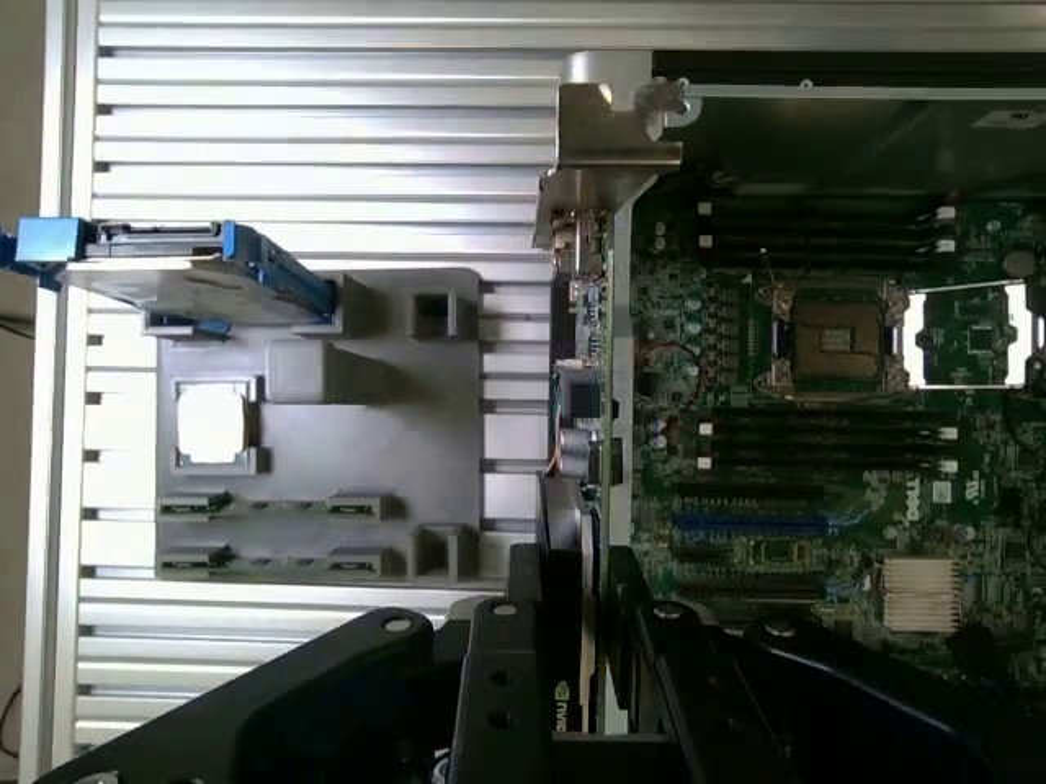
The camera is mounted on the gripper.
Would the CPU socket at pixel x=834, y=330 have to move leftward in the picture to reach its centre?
yes

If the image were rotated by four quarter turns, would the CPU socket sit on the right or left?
right

